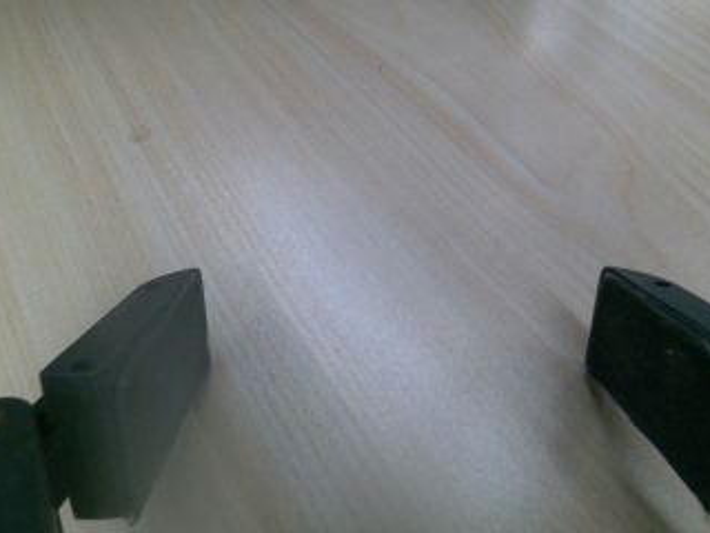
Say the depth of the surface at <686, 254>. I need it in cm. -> 11.5 cm or so.
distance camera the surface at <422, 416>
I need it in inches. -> It's roughly 3.9 in from the lens.
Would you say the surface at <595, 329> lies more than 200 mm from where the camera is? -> no
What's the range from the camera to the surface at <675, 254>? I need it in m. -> Somewhere near 0.115 m.
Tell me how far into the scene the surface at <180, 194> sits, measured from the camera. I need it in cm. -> Estimated at 12.6 cm.
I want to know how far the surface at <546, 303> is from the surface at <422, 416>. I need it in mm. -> That's roughly 39 mm.
